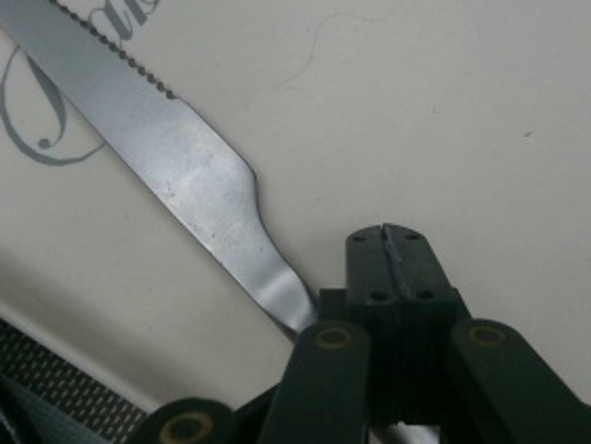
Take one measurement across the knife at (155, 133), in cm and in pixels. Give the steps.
True span: about 2.0 cm
Opposite edges: (126, 162), (185, 105)
Apparent span = sqrt((185 - 126)^2 + (162 - 105)^2) = 82 px
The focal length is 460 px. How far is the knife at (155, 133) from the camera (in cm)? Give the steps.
Distance = focal length * true span / apparent span = 460 * 2.0 / 82 = 11.2 cm
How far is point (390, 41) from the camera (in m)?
0.122
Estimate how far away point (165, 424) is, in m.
0.056
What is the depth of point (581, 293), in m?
0.118
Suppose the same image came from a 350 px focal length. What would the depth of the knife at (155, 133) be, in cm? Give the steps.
Distance = focal length * true span / apparent span = 350 * 2.0 / 82 = 8.5 cm
